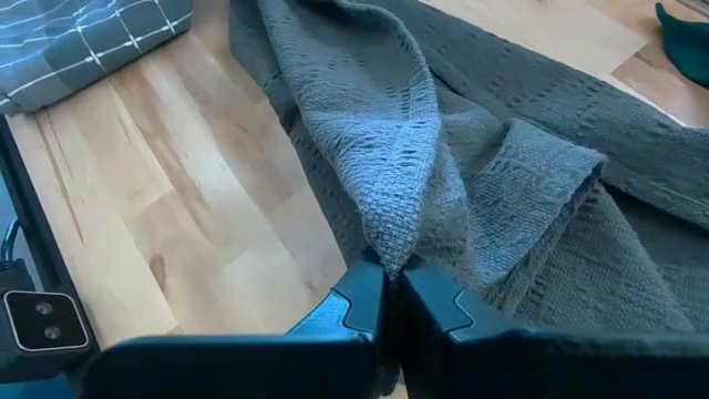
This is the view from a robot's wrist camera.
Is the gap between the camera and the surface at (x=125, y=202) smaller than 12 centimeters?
No.
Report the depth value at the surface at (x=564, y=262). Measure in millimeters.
200 millimeters.
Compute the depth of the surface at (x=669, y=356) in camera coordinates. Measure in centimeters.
3.4 centimeters.
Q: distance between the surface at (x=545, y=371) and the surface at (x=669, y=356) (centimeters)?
1.1 centimeters.
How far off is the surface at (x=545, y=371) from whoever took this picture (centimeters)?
3.5 centimeters.
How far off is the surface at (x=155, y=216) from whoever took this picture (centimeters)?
27.3 centimeters.
